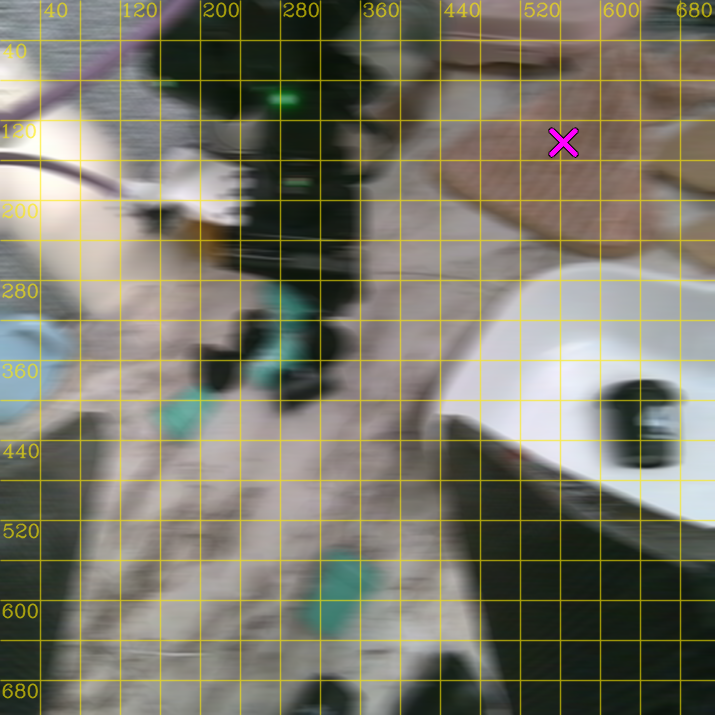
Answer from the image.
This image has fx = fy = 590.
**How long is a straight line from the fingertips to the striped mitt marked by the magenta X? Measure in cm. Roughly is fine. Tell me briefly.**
Something like 43 centimeters.

